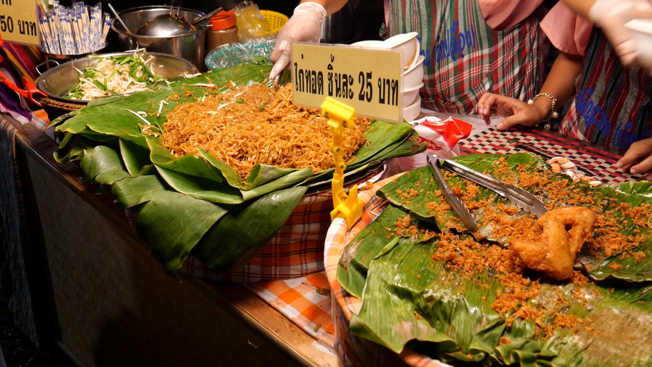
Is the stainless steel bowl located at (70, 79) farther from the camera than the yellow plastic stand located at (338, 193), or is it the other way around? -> Probably the stainless steel bowl.
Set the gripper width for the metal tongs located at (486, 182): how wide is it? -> roughly 0.09 m
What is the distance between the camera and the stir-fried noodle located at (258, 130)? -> 1.32 m.
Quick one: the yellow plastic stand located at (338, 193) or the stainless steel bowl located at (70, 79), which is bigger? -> The stainless steel bowl, in real size.
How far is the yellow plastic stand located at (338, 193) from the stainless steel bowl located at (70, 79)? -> approx 0.99 m
